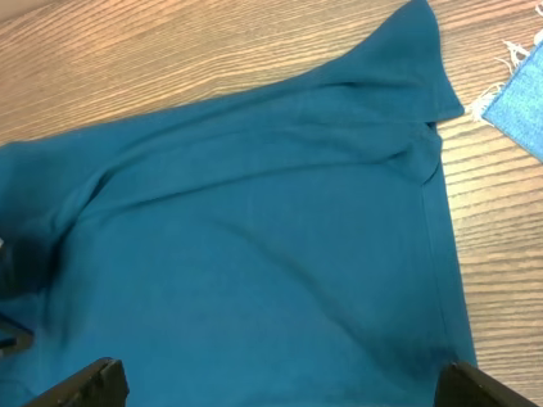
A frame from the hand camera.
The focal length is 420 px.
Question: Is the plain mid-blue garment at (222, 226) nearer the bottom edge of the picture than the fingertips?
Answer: nope

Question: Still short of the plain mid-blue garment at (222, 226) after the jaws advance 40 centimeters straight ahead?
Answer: nope

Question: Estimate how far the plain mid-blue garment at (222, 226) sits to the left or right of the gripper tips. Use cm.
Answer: left 6.2 centimeters

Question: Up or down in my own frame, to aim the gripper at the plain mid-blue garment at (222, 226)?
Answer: down

